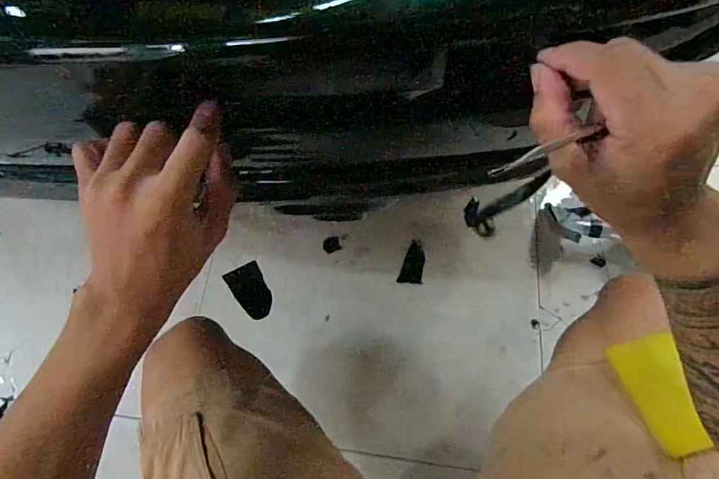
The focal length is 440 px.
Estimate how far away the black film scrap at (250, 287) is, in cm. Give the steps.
Edges: (238, 267), (263, 318)
Real size ≈ 10.6 cm
Apparent size = √((263 - 238)² + (318 - 267)²) = 57 px
Depth = focal length × real size / apparent size = 440 × 10.6 / 57 = 81.8 cm
